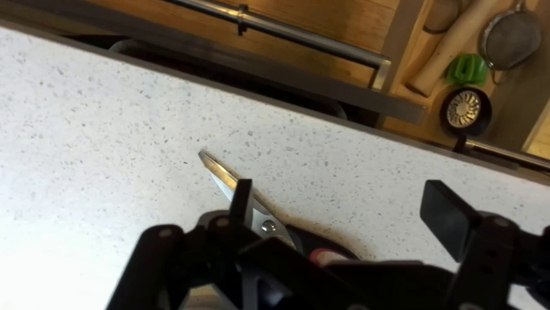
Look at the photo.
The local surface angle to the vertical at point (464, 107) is 82 degrees.
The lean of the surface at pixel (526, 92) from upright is 2 degrees.
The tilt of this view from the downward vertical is 20 degrees.
